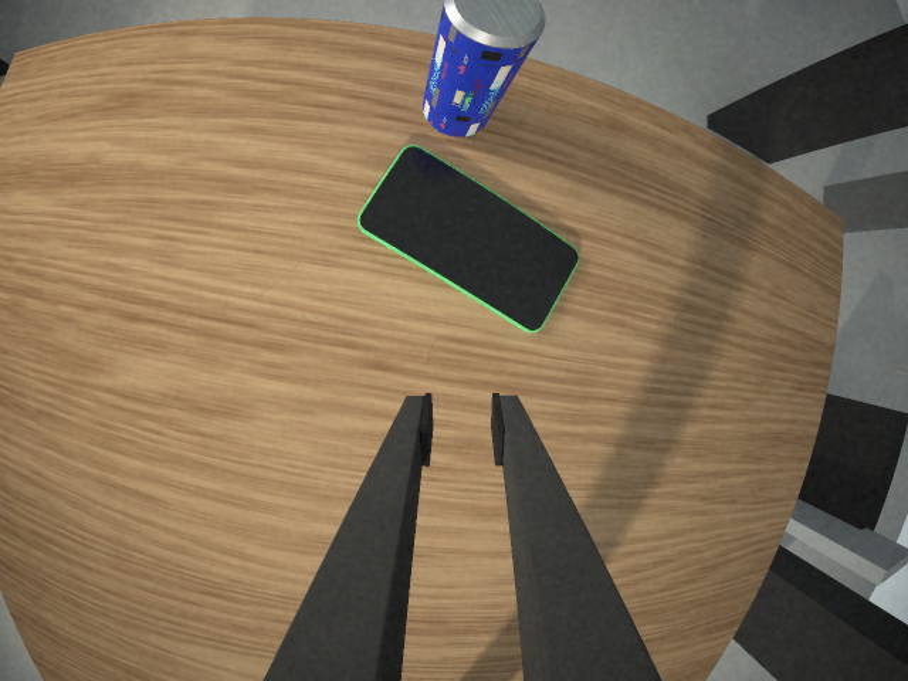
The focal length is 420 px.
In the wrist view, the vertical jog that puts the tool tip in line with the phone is 16 mm up.
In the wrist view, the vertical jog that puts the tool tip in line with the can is 126 mm up.
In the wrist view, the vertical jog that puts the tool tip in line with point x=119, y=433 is 116 mm down.
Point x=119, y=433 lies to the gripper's left.
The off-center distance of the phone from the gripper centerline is 6 mm to the right.
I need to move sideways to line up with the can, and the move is 8 mm to the right.
